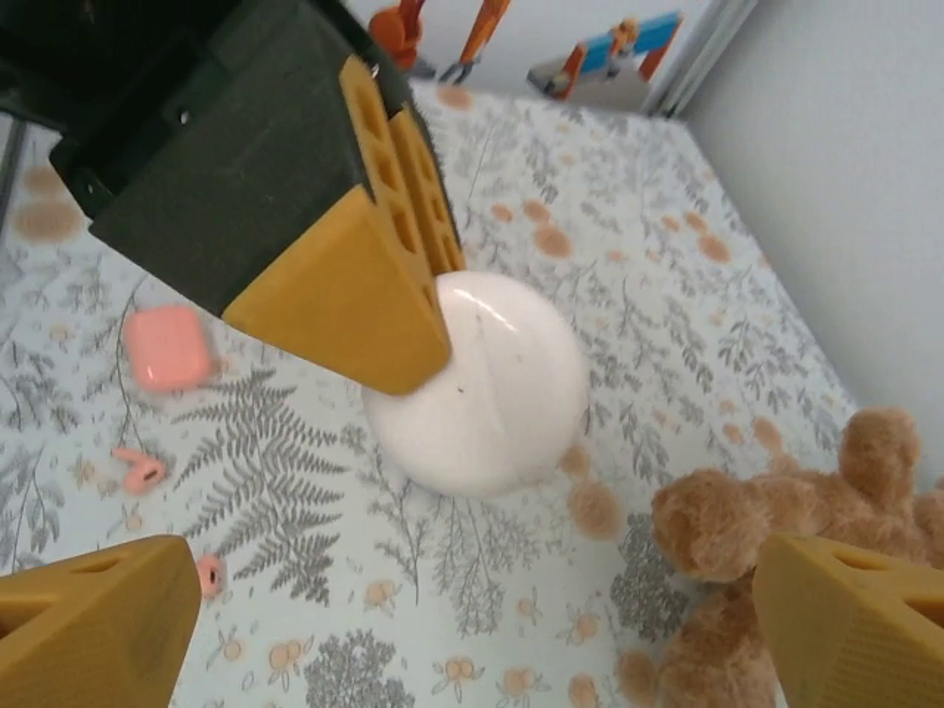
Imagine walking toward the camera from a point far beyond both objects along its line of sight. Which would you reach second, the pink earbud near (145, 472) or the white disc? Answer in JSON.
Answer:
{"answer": "the white disc"}
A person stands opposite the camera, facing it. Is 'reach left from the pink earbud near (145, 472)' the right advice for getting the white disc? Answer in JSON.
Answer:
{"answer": "yes"}
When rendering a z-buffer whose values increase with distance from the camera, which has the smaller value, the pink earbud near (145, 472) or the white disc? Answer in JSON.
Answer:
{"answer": "the white disc"}
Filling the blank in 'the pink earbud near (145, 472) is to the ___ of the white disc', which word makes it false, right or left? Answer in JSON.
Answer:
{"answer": "right"}
